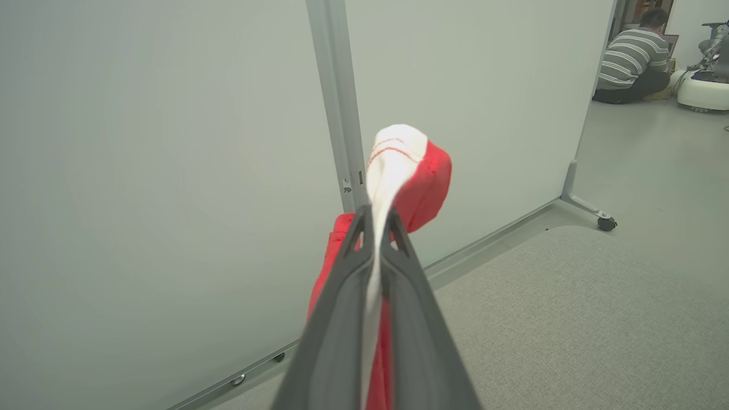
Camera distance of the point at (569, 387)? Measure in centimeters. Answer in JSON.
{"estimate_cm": 36.2}
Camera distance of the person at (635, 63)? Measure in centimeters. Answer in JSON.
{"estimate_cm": 174.8}
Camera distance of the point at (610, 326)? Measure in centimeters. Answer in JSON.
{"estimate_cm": 43.6}
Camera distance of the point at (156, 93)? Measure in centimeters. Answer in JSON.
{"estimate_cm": 34.1}
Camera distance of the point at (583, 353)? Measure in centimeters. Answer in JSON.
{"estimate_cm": 40.2}
